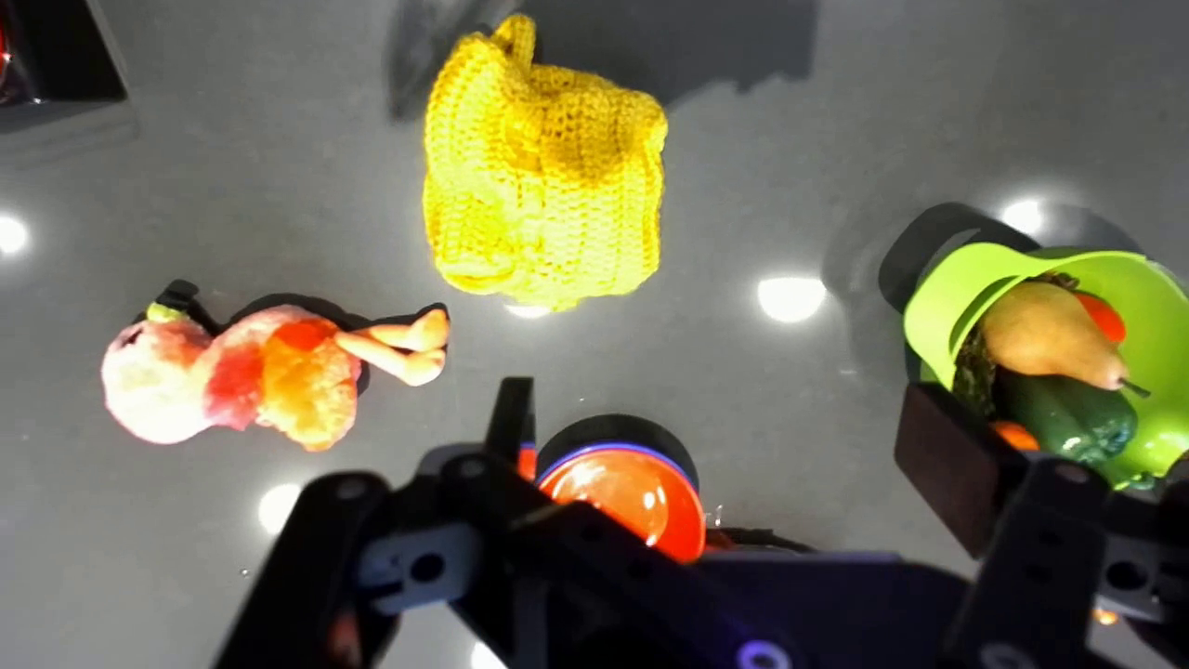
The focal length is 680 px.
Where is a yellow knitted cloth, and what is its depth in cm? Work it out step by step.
Position in the image: (549, 176)
Endpoints: (535, 306), (549, 65)
Apparent size = √((549 − 535)² + (306 − 65)²) = 241 px
Physical size ≈ 16.2 cm
Distance from the camera = focal length × physical size / apparent size = 680 × 16.2 / 241 = 45.7 cm
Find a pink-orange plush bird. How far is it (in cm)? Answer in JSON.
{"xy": [232, 372], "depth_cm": 44.2}
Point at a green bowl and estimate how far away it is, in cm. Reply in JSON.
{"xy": [928, 326], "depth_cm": 44.4}
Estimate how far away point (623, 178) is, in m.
0.45
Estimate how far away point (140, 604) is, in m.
0.58
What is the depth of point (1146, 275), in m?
0.46
